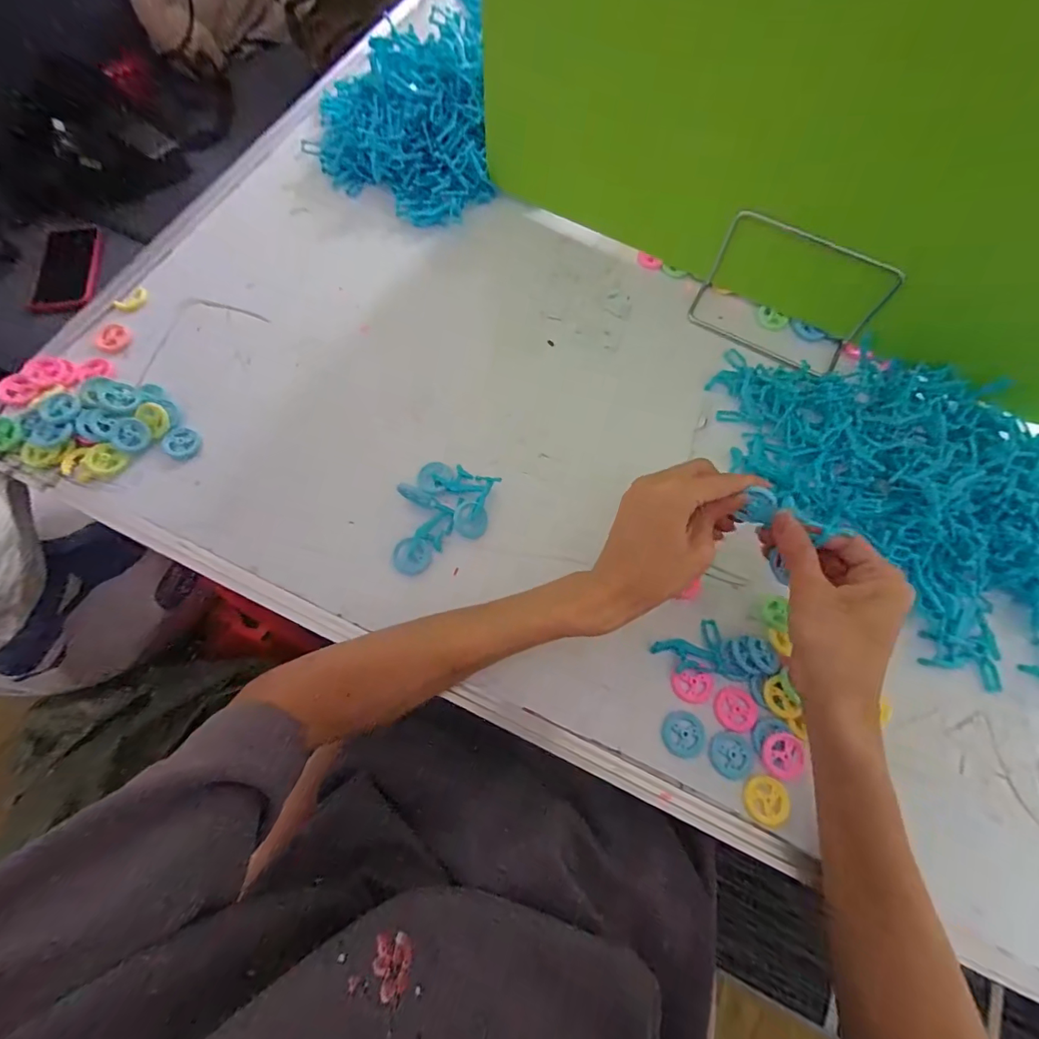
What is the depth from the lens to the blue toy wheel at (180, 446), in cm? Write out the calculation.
Edge pixels: (159, 444), (202, 444)
Physical size across the view ≈ 3.7 cm
Size in the image = 202 - 159 = 43 px
Focal length ≈ 470 px
Depth = focal length × physical size / size in the image = 470 × 3.7 / 43 = 40.4 cm
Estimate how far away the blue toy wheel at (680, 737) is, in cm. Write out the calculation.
Edge pixels: (683, 710), (683, 759)
Physical size across the view ≈ 3.5 cm
Size in the image = 759 - 710 = 49 px
Depth = focal length × physical size / size in the image = 470 × 3.5 / 49 = 33.6 cm
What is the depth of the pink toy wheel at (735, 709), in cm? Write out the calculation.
Edge pixels: (735, 685), (735, 732)
Physical size across the view ≈ 3.5 cm
Size in the image = 732 - 685 = 47 px
Depth = focal length × physical size / size in the image = 470 × 3.5 / 47 = 35.0 cm
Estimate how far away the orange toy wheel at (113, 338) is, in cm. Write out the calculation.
Edge pixels: (94, 339), (132, 339)
Physical size across the view ≈ 3.5 cm
Size in the image = 132 - 94 = 38 px
Depth = focal length × physical size / size in the image = 470 × 3.5 / 38 = 43.3 cm
